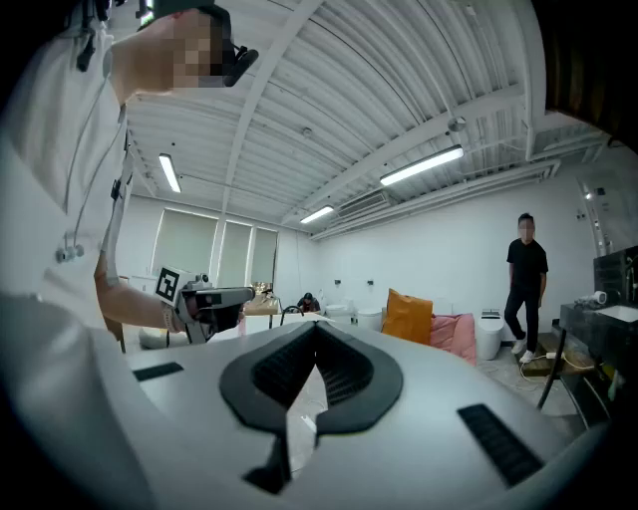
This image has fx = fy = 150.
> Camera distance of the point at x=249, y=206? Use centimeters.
371.0 centimeters, roughly.
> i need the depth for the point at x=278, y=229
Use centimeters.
About 467.9 centimeters from the camera.
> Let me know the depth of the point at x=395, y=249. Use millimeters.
Its depth is about 3083 millimeters.
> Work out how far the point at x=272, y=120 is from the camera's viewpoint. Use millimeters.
1432 millimeters from the camera.
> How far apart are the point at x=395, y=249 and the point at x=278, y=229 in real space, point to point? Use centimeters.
Somewhere around 341.3 centimeters.
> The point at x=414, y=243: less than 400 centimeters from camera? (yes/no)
yes
